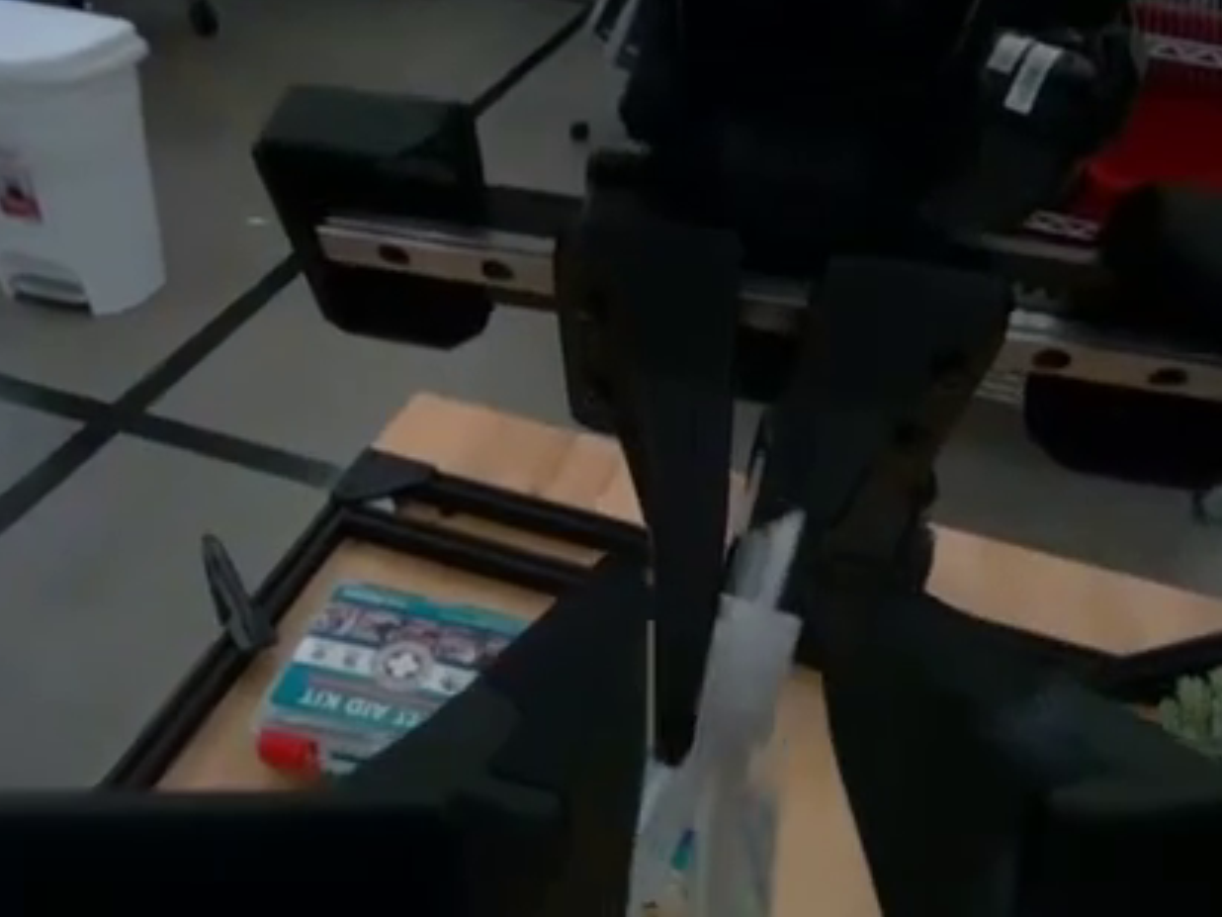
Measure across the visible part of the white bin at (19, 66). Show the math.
True size ≈ 64.3 cm
Edge pixels: (13, 1), (34, 294)
Size in pixels = √((34 - 13)² + (294 - 1)²) = 294 px
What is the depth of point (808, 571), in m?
0.15
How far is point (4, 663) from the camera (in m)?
1.49
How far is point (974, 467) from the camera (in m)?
2.17
